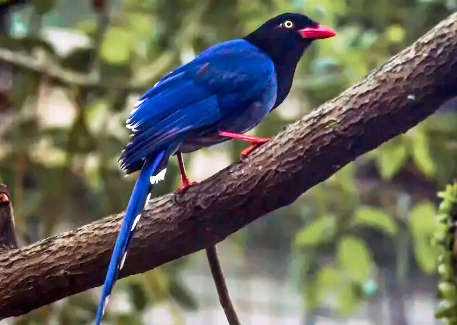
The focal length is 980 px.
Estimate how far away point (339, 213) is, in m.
1.518
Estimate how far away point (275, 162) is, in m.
0.926
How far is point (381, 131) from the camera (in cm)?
90.5
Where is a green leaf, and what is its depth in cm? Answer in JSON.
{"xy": [375, 220], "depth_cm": 143.9}
